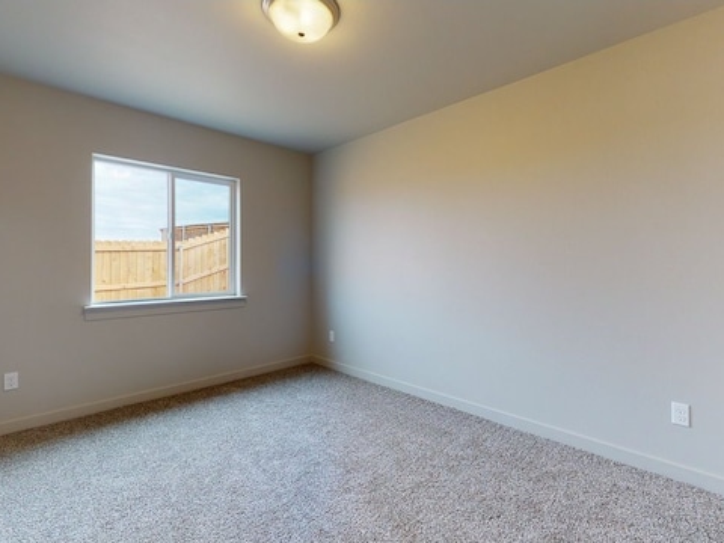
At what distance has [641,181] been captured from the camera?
2120 mm

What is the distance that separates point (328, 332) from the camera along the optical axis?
4.27 metres

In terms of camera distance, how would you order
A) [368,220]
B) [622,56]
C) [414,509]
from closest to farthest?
[414,509], [622,56], [368,220]

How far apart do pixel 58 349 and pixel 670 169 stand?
4.04 meters

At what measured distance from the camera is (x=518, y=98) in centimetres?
265

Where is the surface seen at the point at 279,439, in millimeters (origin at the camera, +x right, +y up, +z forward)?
(-529, -1089, 2541)

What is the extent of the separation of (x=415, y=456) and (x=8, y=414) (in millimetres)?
2697

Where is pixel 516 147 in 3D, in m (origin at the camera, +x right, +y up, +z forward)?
(1.07, 0.86, 2.67)

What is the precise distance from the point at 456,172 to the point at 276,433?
2.31m

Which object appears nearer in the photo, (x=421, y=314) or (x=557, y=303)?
(x=557, y=303)

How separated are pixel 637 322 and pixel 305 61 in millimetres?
2473

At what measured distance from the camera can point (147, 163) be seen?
10.7ft

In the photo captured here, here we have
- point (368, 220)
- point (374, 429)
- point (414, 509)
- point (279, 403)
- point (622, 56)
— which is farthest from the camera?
point (368, 220)

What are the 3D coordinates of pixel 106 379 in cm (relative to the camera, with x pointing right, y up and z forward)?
(-197, -84, 307)

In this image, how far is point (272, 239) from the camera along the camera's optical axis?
4118mm

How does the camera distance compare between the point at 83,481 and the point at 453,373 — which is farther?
the point at 453,373

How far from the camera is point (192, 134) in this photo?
3.49 meters

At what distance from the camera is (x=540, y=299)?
2560 millimetres

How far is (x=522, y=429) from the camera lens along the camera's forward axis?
2650 millimetres

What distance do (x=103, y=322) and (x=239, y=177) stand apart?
1.72 m

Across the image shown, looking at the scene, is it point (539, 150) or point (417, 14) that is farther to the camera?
point (539, 150)

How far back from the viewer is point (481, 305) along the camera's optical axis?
114 inches

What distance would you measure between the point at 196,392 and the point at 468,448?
2352mm
